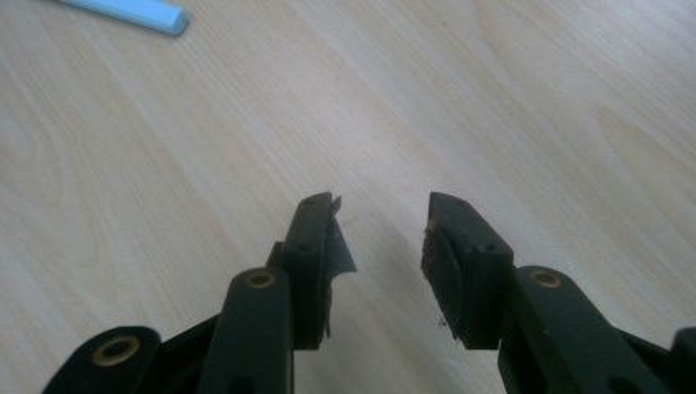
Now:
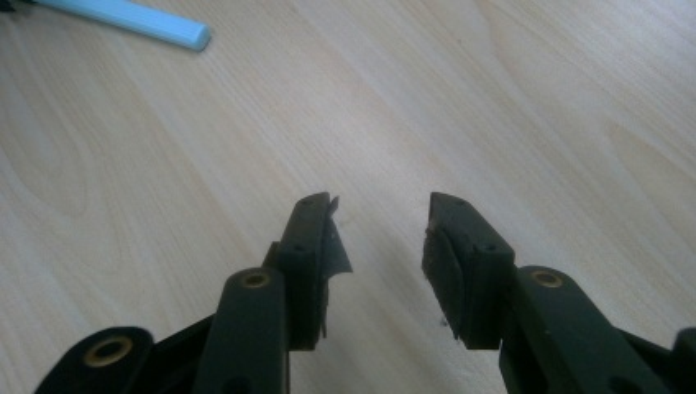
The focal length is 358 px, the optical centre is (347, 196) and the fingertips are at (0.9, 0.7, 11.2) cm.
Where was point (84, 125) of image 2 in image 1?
[56, 112]
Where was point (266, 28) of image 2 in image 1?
[246, 12]
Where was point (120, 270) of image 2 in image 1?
[96, 262]
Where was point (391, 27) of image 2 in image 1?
[375, 9]
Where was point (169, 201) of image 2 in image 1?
[147, 191]
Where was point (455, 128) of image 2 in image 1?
[441, 113]
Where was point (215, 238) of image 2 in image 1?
[195, 229]
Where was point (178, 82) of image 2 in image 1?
[155, 69]
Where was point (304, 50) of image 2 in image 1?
[285, 33]
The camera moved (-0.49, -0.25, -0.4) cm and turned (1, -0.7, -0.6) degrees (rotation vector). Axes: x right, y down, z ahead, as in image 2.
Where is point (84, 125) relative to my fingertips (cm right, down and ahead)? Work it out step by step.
Match in image 1: (56, 112)
Lens distortion: small
Without the rotation = (56, 112) rotated by (-1, 0.7, 0.6) degrees = (65, 116)
Disparity in x = 65 − 84 = -19 px
Pixels from centre = 65 − 347 = -282 px
Depth = (focal length × move right − pixels from centre × move ahead) ÷ disparity = (358 × (-0.49) − (-282) × (-0.4)) ÷ (-19) = (-175.42 − 112.8) ÷ (-19) = -288.22 ÷ (-19) = 15.2 cm
Right of the camera ≈ -11.3 cm
Down from the camera ≈ -3.1 cm
Offset = (right, down, depth) − fingertips = (-11.3, -3.1, 15.2) − (0.9, 0.7, 11.2) = (-12.2, -3.8, 4.0) cm
Between the fingers? no
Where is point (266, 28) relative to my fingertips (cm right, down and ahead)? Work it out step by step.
Match in image 1: (246, 12)
Lens distortion: small
Without the rotation = (246, 12) rotated by (-1, 0.7, 0.6) degrees = (253, 19)
Disparity in x = 253 − 266 = -13 px
Pixels from centre = 253 − 347 = -94 px
Depth = (focal length × move right − pixels from centre × move ahead) ÷ disparity = (358 × (-0.49) − (-94) × (-0.4)) ÷ (-13) = (-175.42 − 37.6) ÷ (-13) = -213.02 ÷ (-13) = 16.4 cm
Right of the camera = (x − centre x) × depth ÷ focal length = (266 − 347) × 16.4 ÷ 358 = -3.7 cm
Down from the camera = (y − centre y) × depth ÷ focal length = (28 − 196) × 16.4 ÷ 358 = -7.7 cm
Offset = (right, down, depth) − fingertips = (-3.7, -7.7, 16.4) − (0.9, 0.7, 11.2) = (-4.6, -8.4, 5.2) cm
Between the fingers? no
